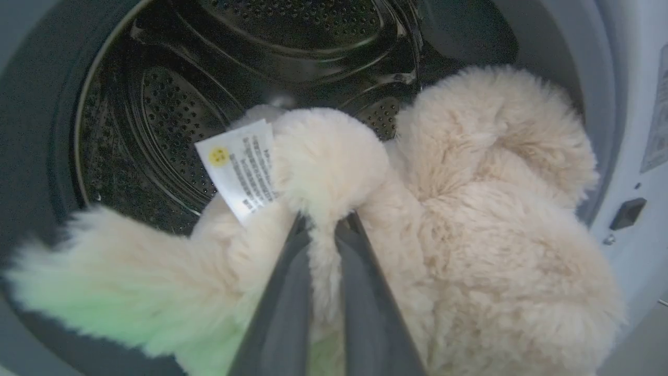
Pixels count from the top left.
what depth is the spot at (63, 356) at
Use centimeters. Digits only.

12.6

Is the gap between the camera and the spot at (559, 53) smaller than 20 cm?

Yes

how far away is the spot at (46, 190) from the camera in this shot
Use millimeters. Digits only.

139

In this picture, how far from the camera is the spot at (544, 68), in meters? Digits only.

0.113

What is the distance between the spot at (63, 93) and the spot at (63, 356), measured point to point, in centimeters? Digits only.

13.8

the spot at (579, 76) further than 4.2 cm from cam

Yes

